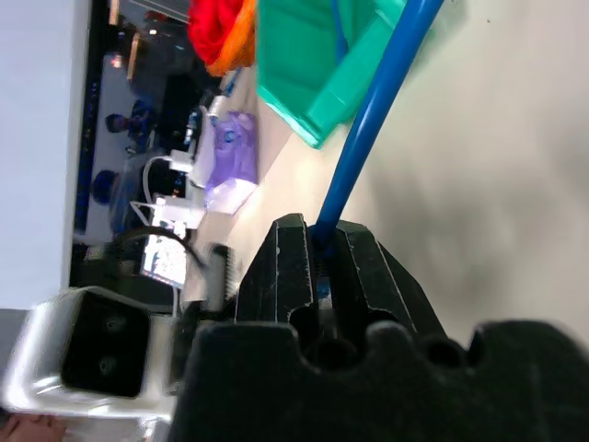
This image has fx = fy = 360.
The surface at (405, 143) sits 22.7 cm from the camera.
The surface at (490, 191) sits 16.9 cm from the camera.
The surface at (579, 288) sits 12.9 cm from the camera.
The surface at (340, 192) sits 8.6 cm from the camera.
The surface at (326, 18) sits 30.5 cm from the camera.
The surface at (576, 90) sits 14.4 cm from the camera.
